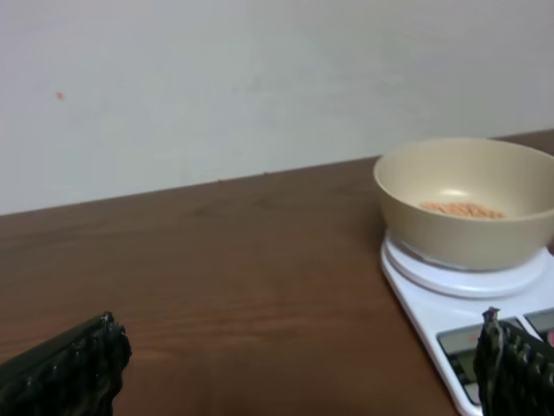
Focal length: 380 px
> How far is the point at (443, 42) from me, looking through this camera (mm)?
557 mm.
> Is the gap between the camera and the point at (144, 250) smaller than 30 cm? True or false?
False.
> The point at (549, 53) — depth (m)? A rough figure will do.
0.58 m.
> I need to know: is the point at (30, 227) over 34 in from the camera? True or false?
False.
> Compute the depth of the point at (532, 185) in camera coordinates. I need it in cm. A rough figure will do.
33 cm.
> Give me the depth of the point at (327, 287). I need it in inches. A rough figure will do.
14 in.
